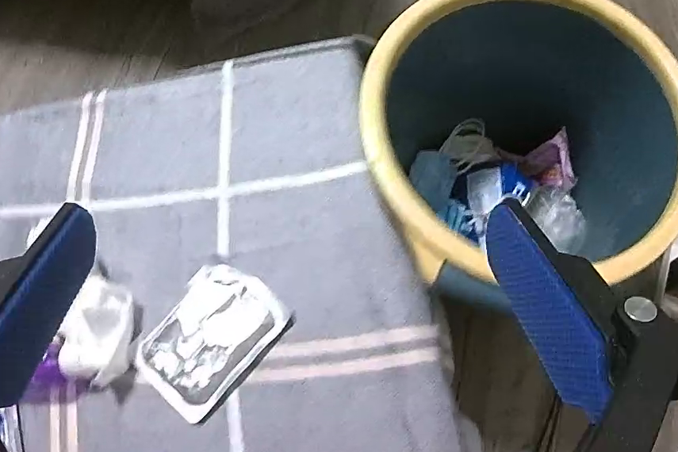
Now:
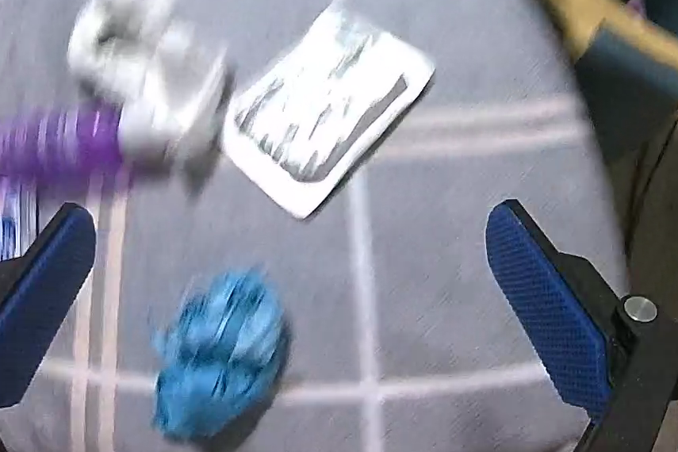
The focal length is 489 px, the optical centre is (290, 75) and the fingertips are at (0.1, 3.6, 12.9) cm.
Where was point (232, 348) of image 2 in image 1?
out of view
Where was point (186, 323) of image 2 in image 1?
out of view
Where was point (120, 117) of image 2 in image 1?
[58, 353]
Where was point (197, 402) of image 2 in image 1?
out of view
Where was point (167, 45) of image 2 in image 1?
[86, 297]
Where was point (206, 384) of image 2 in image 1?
out of view
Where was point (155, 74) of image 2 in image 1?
[82, 316]
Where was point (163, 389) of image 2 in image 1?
out of view
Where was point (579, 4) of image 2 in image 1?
[427, 241]
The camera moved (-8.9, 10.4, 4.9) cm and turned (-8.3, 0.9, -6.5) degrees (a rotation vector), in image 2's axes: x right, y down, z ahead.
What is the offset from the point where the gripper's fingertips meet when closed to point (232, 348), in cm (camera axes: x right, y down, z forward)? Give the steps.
In image 1: out of view, so can't triangulate
Depth by eye ≈ 16.5 cm
Right of the camera ≈ -2.2 cm
Down from the camera ≈ 10.4 cm
From the fingertips = (right, down, depth) - fingertips = (-2.2, 10.4, 16.5) - (0.1, 3.6, 12.9) = (-2.3, 6.8, 3.6) cm
Would closing now pinch that exact spot? no
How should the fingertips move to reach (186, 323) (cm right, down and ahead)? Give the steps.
In image 1: out of view, so can't triangulate
Depth by eye ≈ 17.3 cm
Right of the camera ≈ -4.1 cm
Down from the camera ≈ 9.8 cm
From the fingertips = (right, down, depth) - fingertips = (-4.1, 9.8, 17.3) - (0.1, 3.6, 12.9) = (-4.2, 6.2, 4.4) cm
Would closing now pinch that exact spot? no
